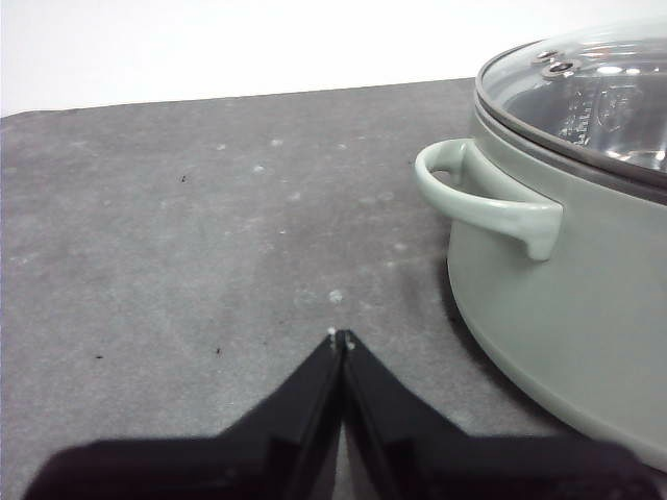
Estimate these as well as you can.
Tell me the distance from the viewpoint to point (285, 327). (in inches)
It's about 12.0 in away.
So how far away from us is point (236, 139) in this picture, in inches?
Roughly 23.0 in.
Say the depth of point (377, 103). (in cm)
About 66.7 cm from the camera.
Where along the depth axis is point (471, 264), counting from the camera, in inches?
The depth is 9.5 in.
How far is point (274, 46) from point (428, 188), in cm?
roughly 58.7 cm
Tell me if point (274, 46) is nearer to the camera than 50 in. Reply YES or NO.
YES
